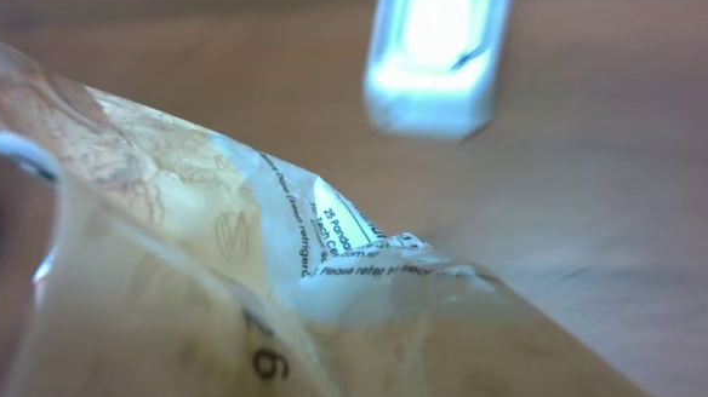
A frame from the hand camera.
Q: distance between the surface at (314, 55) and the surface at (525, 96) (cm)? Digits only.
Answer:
22.4
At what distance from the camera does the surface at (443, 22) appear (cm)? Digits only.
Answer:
30.0
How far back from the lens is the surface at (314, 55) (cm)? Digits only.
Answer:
43.2
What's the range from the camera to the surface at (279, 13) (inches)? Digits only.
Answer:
18.7
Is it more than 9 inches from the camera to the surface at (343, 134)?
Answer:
Yes.
